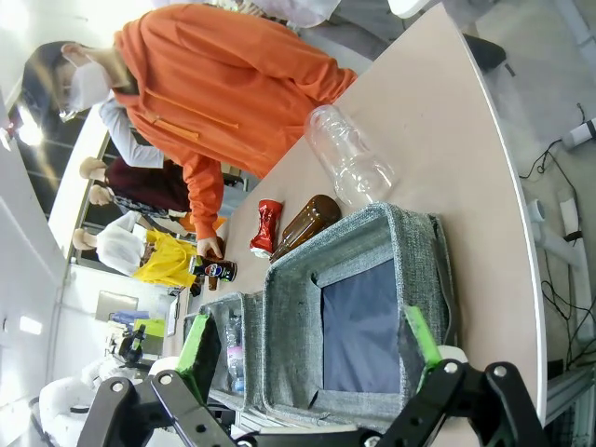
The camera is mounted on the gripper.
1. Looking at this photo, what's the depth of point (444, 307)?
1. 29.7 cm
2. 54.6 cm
1
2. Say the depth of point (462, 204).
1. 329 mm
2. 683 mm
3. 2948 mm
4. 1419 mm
1
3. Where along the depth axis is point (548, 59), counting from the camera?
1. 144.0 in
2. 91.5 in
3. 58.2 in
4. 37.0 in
4
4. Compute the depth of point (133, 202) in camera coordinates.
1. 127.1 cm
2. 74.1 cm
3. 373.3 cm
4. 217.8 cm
4
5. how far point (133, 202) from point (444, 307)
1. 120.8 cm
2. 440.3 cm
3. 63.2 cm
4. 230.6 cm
4
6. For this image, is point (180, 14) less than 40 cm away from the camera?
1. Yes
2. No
2
